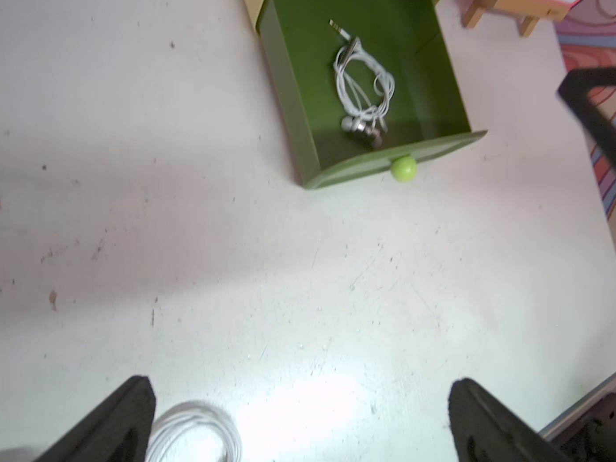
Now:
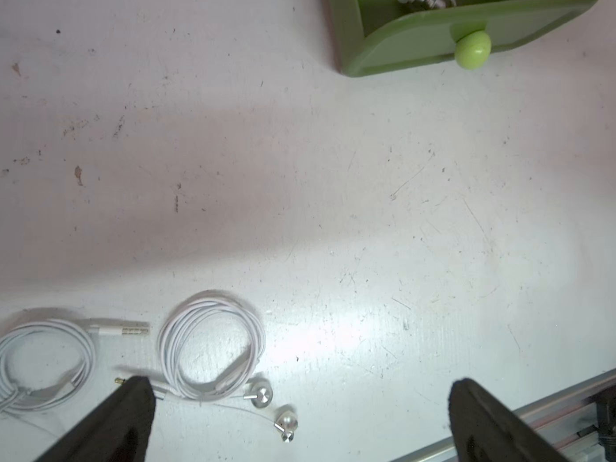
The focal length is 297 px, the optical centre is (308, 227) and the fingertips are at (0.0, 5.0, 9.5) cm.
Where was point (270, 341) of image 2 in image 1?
[247, 447]
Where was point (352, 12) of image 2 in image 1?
[308, 144]
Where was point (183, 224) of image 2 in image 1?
[159, 337]
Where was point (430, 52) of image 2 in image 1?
[371, 167]
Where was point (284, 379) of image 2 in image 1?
out of view
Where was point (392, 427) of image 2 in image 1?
out of view
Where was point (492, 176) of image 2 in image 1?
[430, 260]
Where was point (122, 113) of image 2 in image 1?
[102, 236]
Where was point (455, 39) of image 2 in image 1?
[390, 160]
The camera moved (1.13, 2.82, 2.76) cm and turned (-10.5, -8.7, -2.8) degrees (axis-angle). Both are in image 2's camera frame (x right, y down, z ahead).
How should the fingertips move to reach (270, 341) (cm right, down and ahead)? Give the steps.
In image 1: (247, 447)
Lens distortion: small, but non-square pixels can throw off triangulation
Depth ≈ 21.3 cm
Right of the camera ≈ -2.7 cm
Down from the camera ≈ 7.7 cm
From the fingertips = (right, down, depth) − fingertips = (-2.7, 7.7, 21.3) − (0.0, 5.0, 9.5) = (-2.7, 2.7, 11.8) cm
Is that point where the fingertips would close? no
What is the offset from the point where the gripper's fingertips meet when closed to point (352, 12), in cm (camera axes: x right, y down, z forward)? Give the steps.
In image 1: (308, 144)
Lens distortion: small, but non-square pixels can throw off triangulation
Depth ≈ 18.3 cm
Right of the camera ≈ 2.7 cm
Down from the camera ≈ -12.4 cm
From the fingertips = (right, down, depth) − fingertips = (2.7, -12.4, 18.3) − (0.0, 5.0, 9.5) = (2.7, -17.4, 8.8) cm
Is that point where the fingertips would close? no
